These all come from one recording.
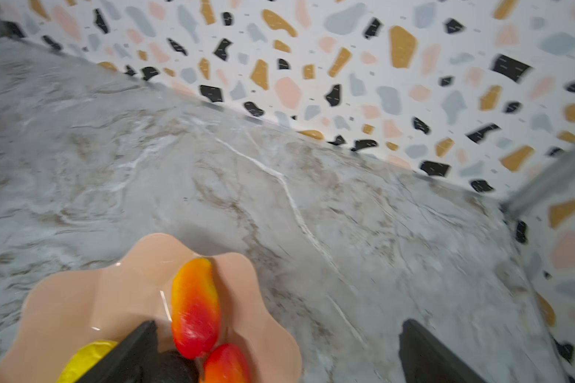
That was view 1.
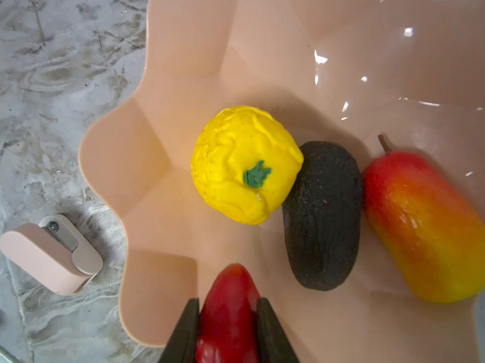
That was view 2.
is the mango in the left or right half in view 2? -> right
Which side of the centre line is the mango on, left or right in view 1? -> left
